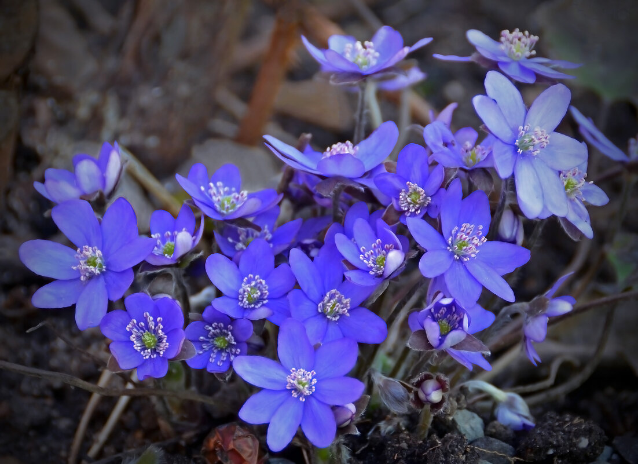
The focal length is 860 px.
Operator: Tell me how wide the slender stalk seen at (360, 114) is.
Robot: 2mm
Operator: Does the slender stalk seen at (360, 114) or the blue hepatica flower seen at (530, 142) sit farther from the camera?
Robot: the slender stalk
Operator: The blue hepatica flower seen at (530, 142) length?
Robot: 31mm
